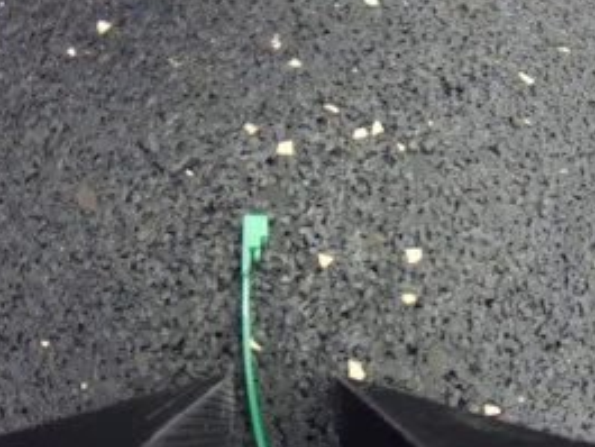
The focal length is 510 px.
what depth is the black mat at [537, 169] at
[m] 0.136 m
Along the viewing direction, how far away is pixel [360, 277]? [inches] 4.9 in
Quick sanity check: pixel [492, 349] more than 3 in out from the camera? Yes
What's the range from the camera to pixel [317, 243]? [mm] 126 mm
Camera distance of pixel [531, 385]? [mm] 119 mm
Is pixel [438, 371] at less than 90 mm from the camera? No
